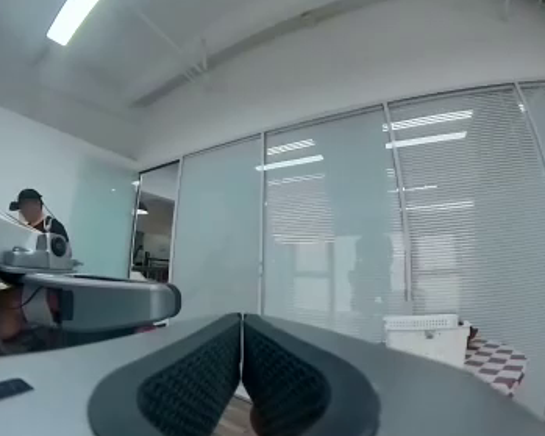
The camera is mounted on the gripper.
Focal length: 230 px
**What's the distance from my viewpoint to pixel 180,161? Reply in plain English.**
It's about 2.64 m away.

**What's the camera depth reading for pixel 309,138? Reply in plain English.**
1.98 m or so.

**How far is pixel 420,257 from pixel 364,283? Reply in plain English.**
The distance is about 0.42 m.

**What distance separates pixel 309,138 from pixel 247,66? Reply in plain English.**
It's about 1.30 m.

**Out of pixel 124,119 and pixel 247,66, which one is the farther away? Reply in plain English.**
It would be pixel 124,119.

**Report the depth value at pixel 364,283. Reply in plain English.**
Around 1.61 m.

